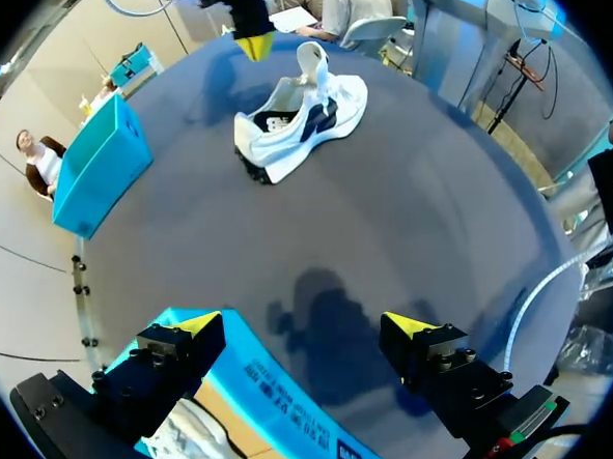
Give me the direct distance from the point at (x=305, y=83) to the point at (x=454, y=185). [millimeters] Return JSON.
=> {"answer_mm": 311}
Is it the case that the point at (x=355, y=391) is closer to the camera than the point at (x=421, y=344)? Return JSON.
=> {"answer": false}
Checking: how far is the point at (x=185, y=192) from the point at (x=161, y=107), in millimeters? Return JSON.
=> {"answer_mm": 424}
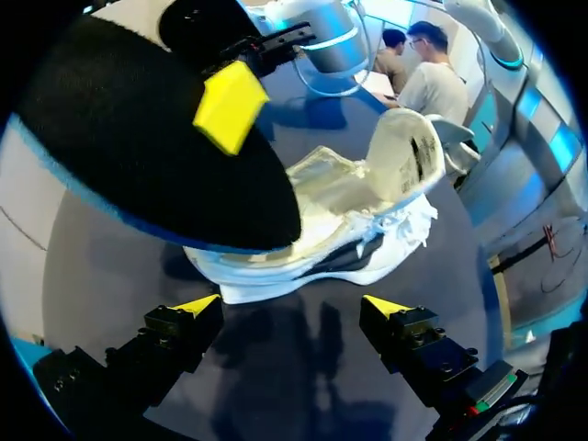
Give me the direct distance from the point at (x=370, y=189) to the point at (x=225, y=117). [millimeters] Return JSON.
=> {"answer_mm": 152}
Is it the case that the point at (x=409, y=126) is closer to the camera than the point at (x=384, y=249)? Return JSON.
=> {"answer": true}
Checking: how far is the point at (x=266, y=340) from the point at (x=435, y=221), in millimeters? Return JSON.
=> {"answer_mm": 315}
